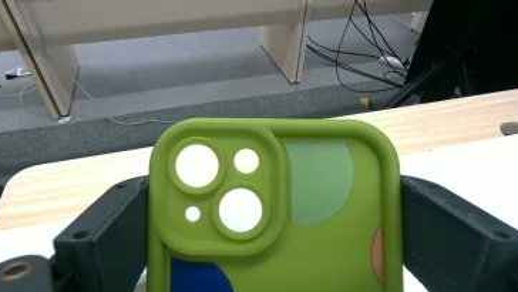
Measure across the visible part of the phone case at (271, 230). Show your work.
True span ≈ 7.4 cm
Edges: (150, 230), (400, 230)
Span in pixels = 400 − 150 = 250 px
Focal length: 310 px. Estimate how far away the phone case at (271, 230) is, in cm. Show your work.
Distance = focal length × true span / span in pixels = 310 × 7.4 / 250 = 9.2 cm
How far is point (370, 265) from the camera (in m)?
0.092
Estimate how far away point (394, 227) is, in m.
0.091
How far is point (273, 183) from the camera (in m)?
0.091
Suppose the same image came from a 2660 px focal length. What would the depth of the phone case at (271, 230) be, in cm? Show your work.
Distance = focal length × true span / span in pixels = 2660 × 7.4 / 250 = 78.7 cm
